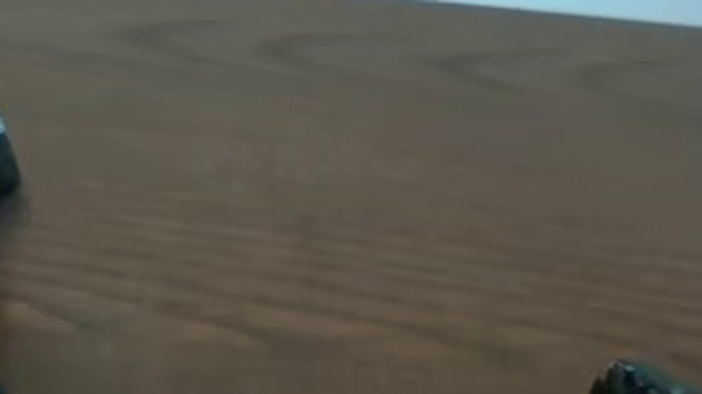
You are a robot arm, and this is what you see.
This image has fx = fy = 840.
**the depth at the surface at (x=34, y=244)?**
341 mm

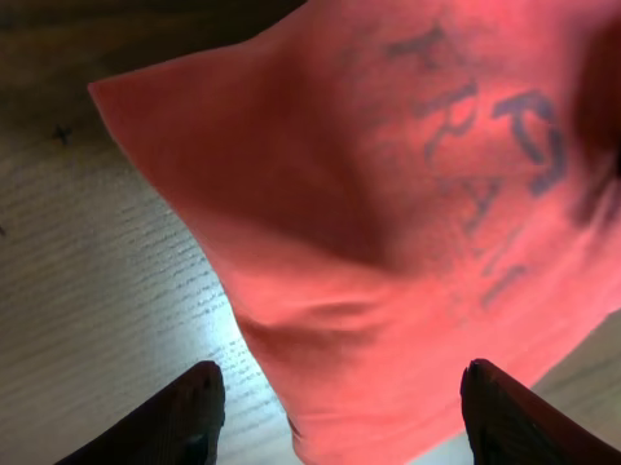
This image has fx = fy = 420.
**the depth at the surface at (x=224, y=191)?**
142 mm

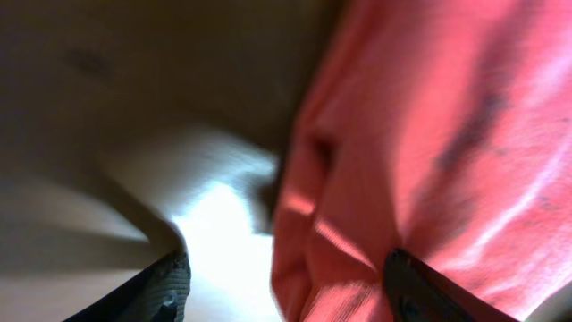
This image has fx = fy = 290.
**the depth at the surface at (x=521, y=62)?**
101 mm

